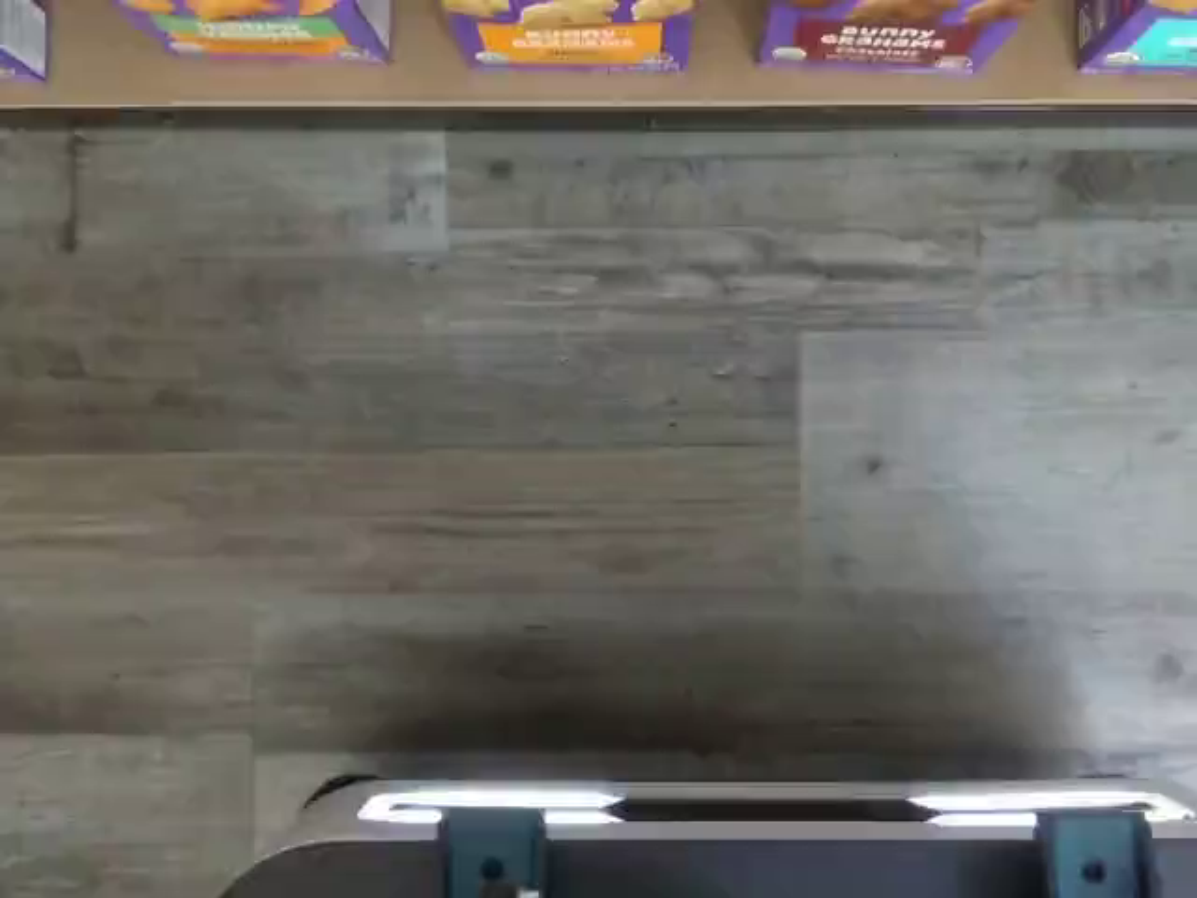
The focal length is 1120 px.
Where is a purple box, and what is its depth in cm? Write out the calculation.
Location: (612, 36)
Edges: (455, 35), (691, 35)
Size in pixels = 691 - 455 = 236 px
Physical size ~ 13.8 cm
Distance from the camera = focal length * physical size / size in pixels = 1120 * 13.8 / 236 = 65.5 cm
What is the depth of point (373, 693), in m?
0.799
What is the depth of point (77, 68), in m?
0.733
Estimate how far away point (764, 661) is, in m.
0.793
